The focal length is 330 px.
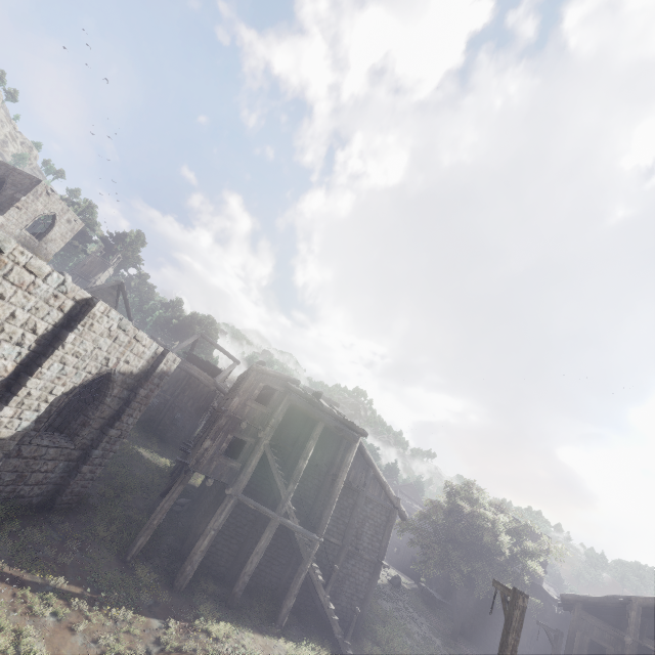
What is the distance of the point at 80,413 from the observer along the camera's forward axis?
44.5 feet

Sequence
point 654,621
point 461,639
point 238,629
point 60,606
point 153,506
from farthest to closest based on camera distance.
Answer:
point 461,639
point 654,621
point 153,506
point 238,629
point 60,606

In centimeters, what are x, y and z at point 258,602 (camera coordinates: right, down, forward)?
(-322, 1279, 1524)

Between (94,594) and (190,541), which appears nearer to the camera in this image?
(94,594)

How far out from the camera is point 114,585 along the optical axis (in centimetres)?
1157

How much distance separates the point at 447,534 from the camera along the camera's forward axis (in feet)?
90.4

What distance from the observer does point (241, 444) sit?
64.6 ft

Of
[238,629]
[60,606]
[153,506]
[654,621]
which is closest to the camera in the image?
[60,606]

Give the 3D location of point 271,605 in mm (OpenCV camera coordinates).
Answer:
(-2536, 12634, 14891)

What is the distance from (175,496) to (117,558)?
2806 mm

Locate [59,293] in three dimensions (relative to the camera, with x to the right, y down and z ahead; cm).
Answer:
(-832, -107, 1018)

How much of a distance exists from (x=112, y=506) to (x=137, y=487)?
13.3ft

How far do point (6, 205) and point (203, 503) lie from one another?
3064 cm

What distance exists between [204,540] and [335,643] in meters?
8.54

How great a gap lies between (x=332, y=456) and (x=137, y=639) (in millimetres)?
11103

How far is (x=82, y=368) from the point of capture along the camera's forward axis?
39.6 ft

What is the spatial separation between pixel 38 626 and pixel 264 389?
1559 cm

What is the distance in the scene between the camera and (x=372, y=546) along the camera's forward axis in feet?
61.6

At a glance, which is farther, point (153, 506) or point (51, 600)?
point (153, 506)

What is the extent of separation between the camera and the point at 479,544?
25812 mm

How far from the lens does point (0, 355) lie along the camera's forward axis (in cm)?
938

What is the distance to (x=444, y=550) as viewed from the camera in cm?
2675

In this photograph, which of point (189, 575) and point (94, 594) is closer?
point (94, 594)
